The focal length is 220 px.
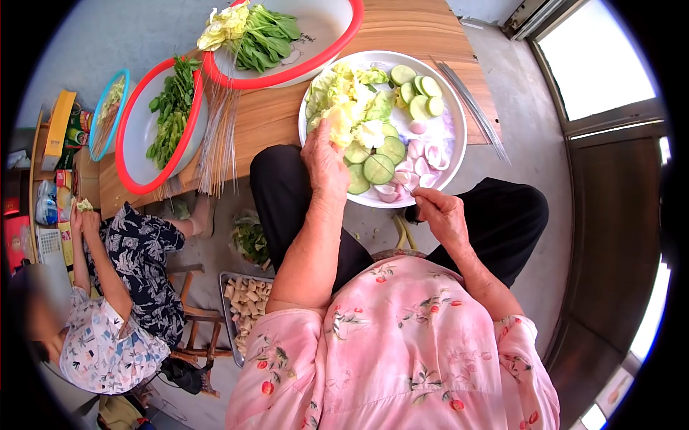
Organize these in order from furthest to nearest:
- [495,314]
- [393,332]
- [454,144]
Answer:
[454,144] → [495,314] → [393,332]

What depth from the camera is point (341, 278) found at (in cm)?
36.1

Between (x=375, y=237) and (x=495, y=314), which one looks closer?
(x=495, y=314)

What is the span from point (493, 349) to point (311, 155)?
0.359 metres

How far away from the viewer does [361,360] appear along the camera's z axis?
195 mm

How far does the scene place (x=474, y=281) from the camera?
294 mm

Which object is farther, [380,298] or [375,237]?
[375,237]

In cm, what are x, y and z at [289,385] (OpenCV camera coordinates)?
(-4.8, 16.1, 15.6)

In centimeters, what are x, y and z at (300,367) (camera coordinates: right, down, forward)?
(-3.9, 15.1, 17.7)

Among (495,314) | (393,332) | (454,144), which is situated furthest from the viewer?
(454,144)

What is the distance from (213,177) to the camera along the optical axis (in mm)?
482

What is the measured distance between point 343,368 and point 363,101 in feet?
1.506

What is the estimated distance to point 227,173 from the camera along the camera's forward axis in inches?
18.83

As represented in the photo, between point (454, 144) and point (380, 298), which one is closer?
point (380, 298)

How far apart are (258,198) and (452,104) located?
44.5 centimetres

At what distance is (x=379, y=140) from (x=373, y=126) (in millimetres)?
30

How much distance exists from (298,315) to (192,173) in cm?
48.2

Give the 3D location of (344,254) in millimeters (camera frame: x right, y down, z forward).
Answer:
(8, 70, 378)

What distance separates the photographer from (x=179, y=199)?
819 mm

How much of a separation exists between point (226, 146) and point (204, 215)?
430 millimetres

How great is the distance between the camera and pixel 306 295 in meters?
0.295

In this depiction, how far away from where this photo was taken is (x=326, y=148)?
1.035ft

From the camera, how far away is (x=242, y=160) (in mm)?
471
